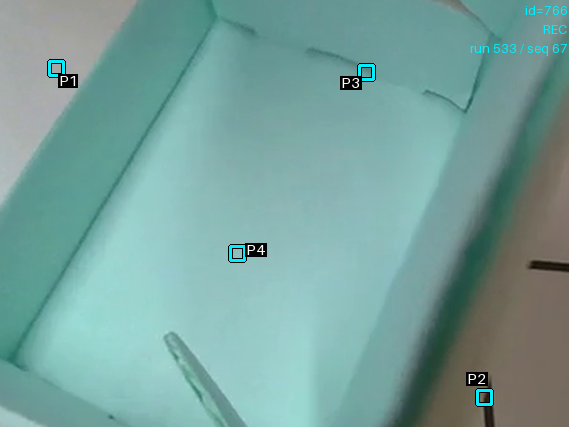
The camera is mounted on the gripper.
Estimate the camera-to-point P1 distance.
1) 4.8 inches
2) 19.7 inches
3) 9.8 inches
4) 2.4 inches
3
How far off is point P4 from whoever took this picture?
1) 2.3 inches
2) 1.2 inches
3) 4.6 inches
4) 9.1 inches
4
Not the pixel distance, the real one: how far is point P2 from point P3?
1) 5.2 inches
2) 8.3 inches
1
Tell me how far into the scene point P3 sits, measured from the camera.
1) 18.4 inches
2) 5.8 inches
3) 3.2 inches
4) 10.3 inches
4
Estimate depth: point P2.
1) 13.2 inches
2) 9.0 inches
2
